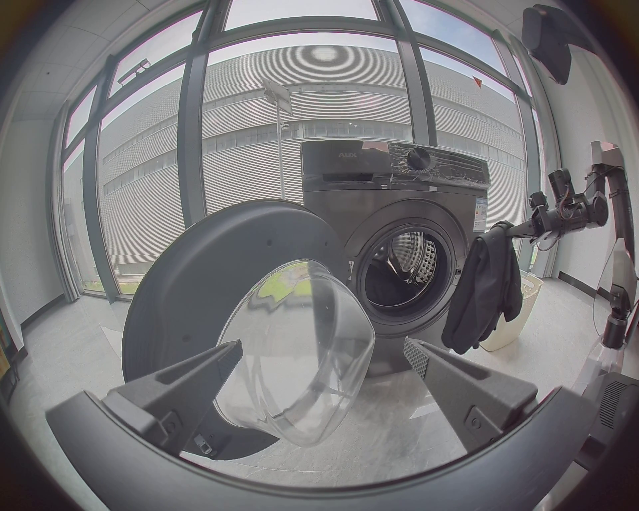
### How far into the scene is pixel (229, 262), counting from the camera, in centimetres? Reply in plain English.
From the lens, pixel (229, 262) is about 15.4 cm away.

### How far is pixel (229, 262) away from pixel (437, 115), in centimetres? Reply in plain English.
As the crow flies, pixel (229, 262) to pixel (437, 115) is 144.7 cm.

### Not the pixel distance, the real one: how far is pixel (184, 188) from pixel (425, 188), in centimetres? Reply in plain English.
Taking depth into account, pixel (184, 188) and pixel (425, 188) are 118.6 cm apart.

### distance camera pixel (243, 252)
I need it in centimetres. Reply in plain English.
The photo places pixel (243, 252) at a depth of 16.6 cm.

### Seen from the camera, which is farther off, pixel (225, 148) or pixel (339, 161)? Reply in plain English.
Of pixel (225, 148) and pixel (339, 161), the camera is farther from pixel (225, 148).

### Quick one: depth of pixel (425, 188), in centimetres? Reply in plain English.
Pixel (425, 188) is at a depth of 39.0 cm.

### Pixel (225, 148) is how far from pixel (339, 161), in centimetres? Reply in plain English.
Taking depth into account, pixel (339, 161) and pixel (225, 148) are 95.2 cm apart.

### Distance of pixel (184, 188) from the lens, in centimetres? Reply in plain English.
From the lens, pixel (184, 188) is about 83.1 cm away.

